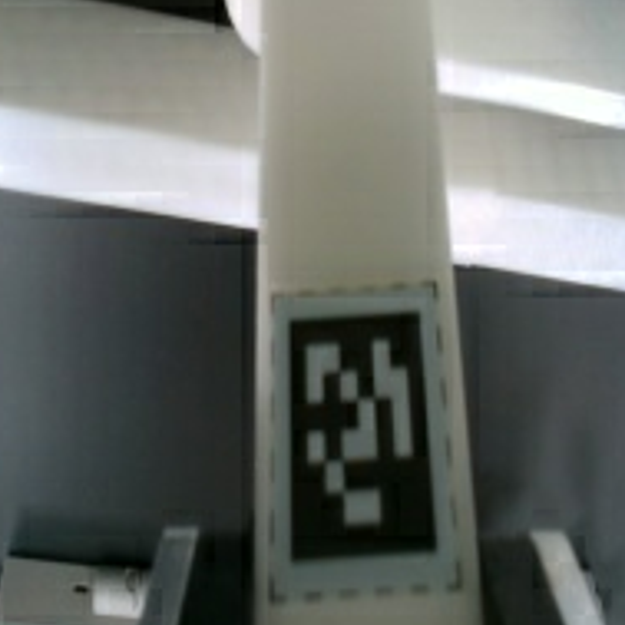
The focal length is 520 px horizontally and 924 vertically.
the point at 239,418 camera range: 28 centimetres
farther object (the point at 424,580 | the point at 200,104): The point at 200,104
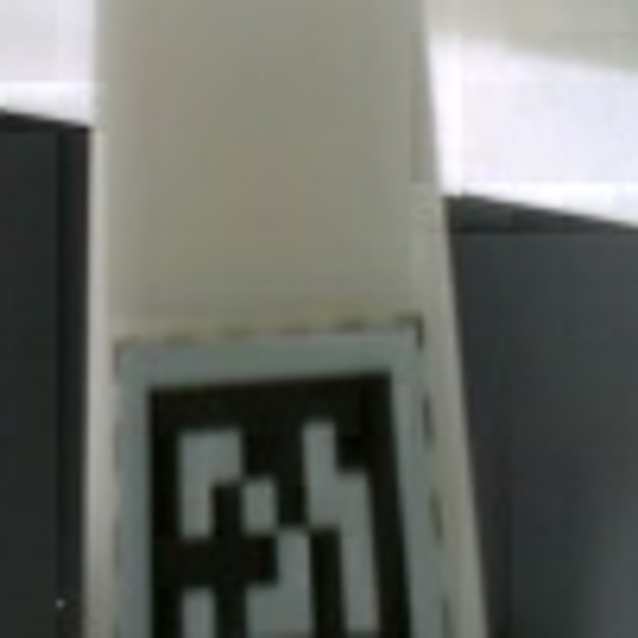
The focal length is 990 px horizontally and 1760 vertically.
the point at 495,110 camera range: 17 centimetres
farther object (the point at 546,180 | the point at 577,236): The point at 577,236
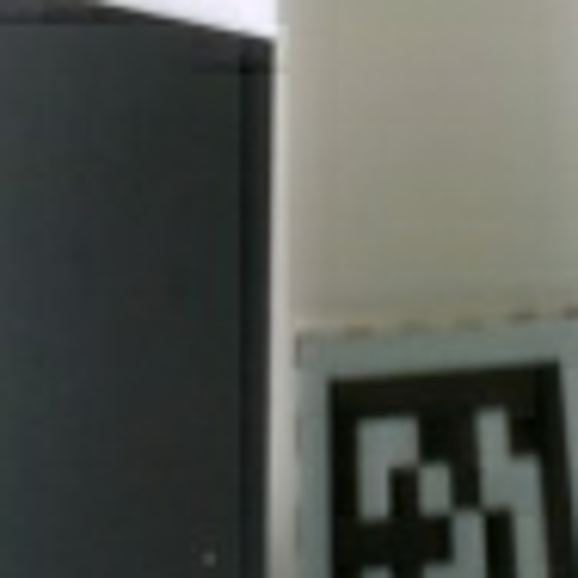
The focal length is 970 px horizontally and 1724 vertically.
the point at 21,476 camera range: 30 centimetres
